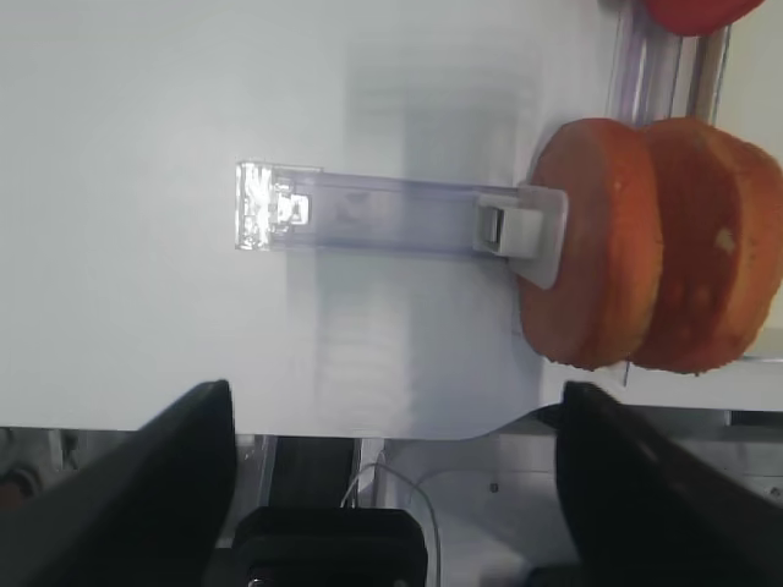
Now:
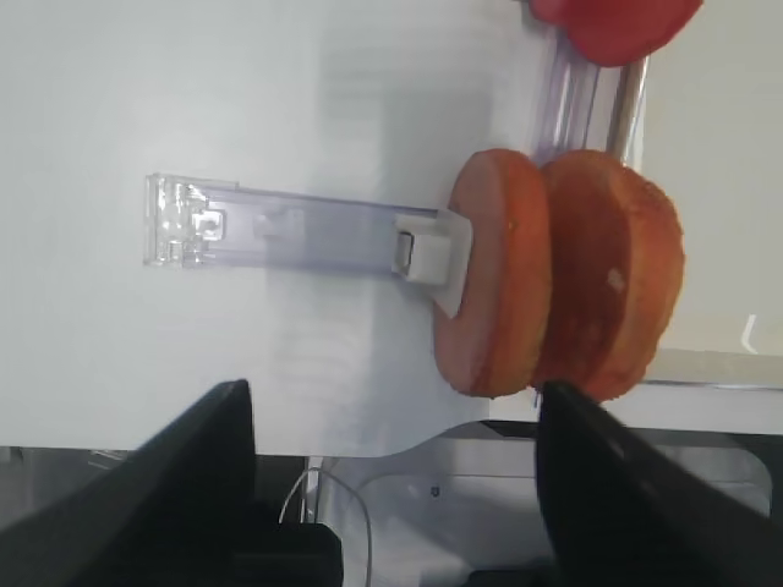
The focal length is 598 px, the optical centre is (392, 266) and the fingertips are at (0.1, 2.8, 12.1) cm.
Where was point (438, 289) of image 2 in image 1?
[528, 263]
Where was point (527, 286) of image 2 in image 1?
[638, 246]
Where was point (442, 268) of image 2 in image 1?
[532, 241]
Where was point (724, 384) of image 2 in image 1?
out of view
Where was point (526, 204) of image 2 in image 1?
[631, 165]
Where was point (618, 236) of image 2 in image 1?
[724, 197]
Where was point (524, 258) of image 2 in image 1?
[632, 218]
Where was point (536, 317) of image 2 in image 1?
[648, 276]
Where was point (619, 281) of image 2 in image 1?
[729, 242]
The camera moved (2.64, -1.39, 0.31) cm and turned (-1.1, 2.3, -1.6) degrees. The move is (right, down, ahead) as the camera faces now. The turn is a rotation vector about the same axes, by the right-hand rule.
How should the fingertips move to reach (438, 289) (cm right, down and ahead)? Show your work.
In image 1: (528, 263)
Lens distortion: small
With the camera's turn undone = (528, 263) rotated by (1.1, -2.3, 1.6) degrees = (503, 255)
Shift in x = 503 − 438 = 65 px
Pixels from centre = 503 − 392 = 111 px
Depth = (focal length × move right − pixels from centre × move ahead) ÷ shift = (598 × 2.64 − 111 × 0.31) ÷ 65 = (1578.72 − 34.41) ÷ 65 = 1544.31 ÷ 65 = 23.8 cm
Right of the camera = (x − centre x) × depth ÷ focal length = (438 − 392) × 23.8 ÷ 598 = 1.8 cm
Down from the camera = (y − centre y) × depth ÷ focal length = (289 − 266) × 23.8 ÷ 598 = 0.9 cm
Offset = (right, down, depth) − fingertips = (1.8, 0.9, 23.8) − (0.1, 2.8, 12.1) = (1.7, -1.9, 11.7) cm
If I closed now, would that point be between the fingertips? no
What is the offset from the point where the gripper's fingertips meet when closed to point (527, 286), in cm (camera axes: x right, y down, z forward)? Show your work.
In image 1: (638, 246)
Lens distortion: small
With the camera's turn undone = (638, 246) rotated by (1.1, -2.3, 1.6) degrees = (611, 241)
Shift in x = 611 − 527 = 84 px
Pixels from centre = 611 − 392 = 219 px
Depth = (focal length × move right − pixels from centre × move ahead) ÷ shift = (598 × 2.64 − 219 × 0.31) ÷ 84 = (1578.72 − 67.89) ÷ 84 = 1510.83 ÷ 84 = 18.0 cm
Right of the camera = (x − centre x) × depth ÷ focal length = (527 − 392) × 18.0 ÷ 598 = 4.1 cm
Down from the camera = (y − centre y) × depth ÷ focal length = (286 − 266) × 18.0 ÷ 598 = 0.6 cm
Offset = (right, down, depth) − fingertips = (4.1, 0.6, 18.0) − (0.1, 2.8, 12.1) = (4.0, -2.2, 5.9) cm
If I closed now, would that point be between the fingertips? no
